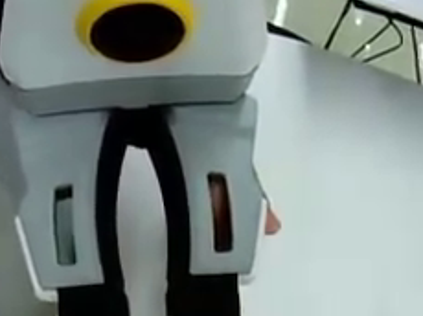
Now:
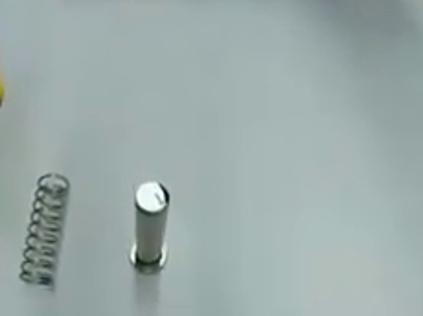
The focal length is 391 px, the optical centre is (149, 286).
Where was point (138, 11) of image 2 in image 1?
[367, 168]
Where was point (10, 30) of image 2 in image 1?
[266, 151]
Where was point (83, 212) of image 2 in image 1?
out of view
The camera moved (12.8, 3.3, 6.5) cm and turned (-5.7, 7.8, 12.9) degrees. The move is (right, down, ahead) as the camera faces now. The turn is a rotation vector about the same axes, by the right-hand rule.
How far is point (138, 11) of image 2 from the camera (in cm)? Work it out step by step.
Same point in image 1: (367, 168)
Lens distortion: too large to triangulate
Depth ≈ 23.5 cm
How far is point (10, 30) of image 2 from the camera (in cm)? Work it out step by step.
Same point in image 1: (266, 151)
Lens distortion: too large to triangulate
Depth ≈ 22.8 cm
